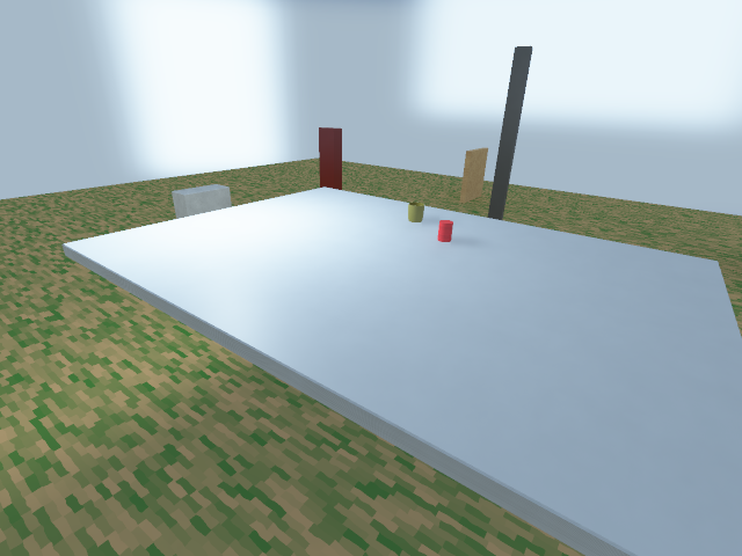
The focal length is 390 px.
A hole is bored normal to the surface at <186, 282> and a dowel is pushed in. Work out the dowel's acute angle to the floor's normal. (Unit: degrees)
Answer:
0°
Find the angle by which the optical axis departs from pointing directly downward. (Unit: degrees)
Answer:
65°
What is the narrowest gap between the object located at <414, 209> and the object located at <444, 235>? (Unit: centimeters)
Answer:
14 cm
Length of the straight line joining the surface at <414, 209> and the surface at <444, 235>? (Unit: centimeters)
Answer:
17 cm
